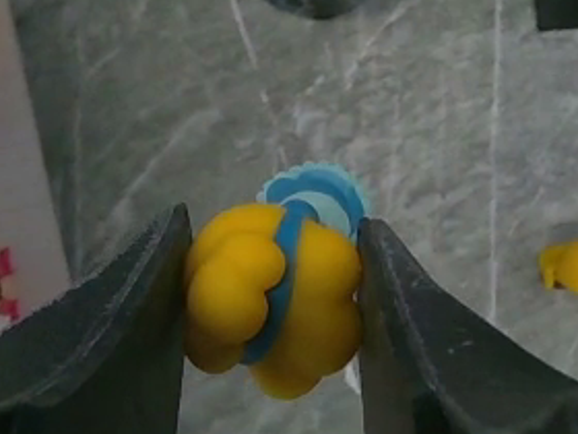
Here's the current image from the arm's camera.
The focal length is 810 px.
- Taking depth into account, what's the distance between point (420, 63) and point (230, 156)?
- About 15.4 cm apart.
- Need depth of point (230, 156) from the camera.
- Its depth is about 54.4 cm.
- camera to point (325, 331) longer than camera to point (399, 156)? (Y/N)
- N
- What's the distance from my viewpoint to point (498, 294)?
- About 56.9 cm from the camera.
